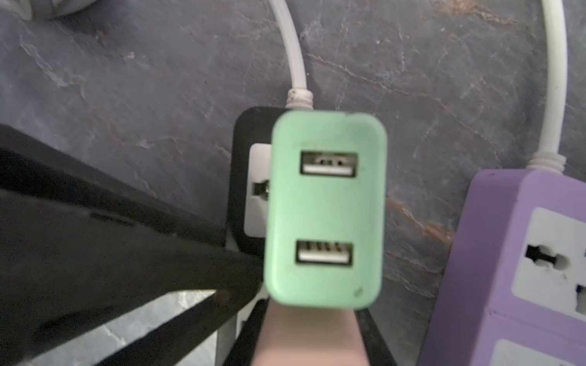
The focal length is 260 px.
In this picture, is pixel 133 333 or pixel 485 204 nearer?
pixel 485 204

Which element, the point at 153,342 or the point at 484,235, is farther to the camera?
the point at 484,235

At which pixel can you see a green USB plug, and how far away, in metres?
[325,208], 0.056 metres

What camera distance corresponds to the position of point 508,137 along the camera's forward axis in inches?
5.00

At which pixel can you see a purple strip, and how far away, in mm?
(534, 264), 98 mm

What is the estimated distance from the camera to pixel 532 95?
12.6cm

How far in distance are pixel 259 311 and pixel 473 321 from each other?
8.4 centimetres

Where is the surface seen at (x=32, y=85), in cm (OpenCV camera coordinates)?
(-13.5, -4.8, 14.0)

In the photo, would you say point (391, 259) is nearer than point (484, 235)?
No

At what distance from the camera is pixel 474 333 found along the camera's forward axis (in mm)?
101

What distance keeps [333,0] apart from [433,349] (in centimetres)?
16.8

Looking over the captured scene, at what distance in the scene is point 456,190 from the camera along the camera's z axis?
0.423 feet

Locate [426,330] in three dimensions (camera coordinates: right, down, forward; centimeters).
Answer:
(6.7, 6.8, 13.1)

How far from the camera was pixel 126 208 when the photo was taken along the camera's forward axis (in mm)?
84

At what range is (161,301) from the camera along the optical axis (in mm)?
138

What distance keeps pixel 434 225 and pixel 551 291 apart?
1.84 inches

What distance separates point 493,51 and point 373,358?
0.481 ft

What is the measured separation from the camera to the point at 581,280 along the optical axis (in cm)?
9.7

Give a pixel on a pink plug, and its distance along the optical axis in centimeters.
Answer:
[305,353], 5.8 centimeters

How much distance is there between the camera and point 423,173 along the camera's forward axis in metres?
0.130
